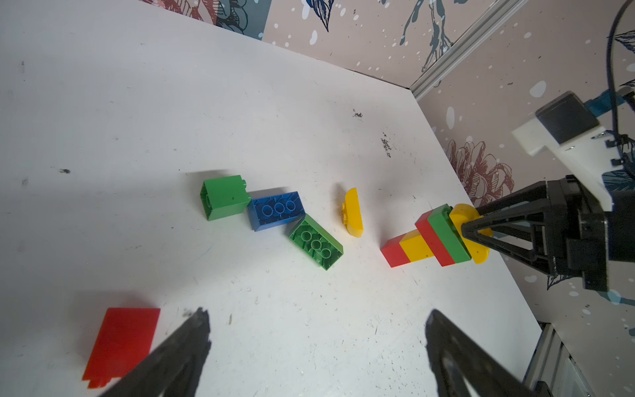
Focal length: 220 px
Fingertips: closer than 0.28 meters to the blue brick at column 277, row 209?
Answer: Yes.
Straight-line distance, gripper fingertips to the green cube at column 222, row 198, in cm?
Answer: 16.9
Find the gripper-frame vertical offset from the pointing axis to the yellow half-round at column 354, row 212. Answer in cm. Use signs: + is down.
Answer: 7.8
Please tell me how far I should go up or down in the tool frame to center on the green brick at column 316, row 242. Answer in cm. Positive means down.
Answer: 8.6
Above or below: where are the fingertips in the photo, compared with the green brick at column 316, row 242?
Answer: Below.
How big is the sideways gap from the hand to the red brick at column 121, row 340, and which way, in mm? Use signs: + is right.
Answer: -132
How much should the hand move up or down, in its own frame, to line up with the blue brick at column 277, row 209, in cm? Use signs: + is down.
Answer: 5.4
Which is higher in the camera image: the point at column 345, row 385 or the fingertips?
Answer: The fingertips.
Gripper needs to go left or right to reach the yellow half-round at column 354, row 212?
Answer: right
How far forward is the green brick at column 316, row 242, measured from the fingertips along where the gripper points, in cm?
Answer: 15.8
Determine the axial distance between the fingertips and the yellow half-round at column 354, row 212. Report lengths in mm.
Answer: 211
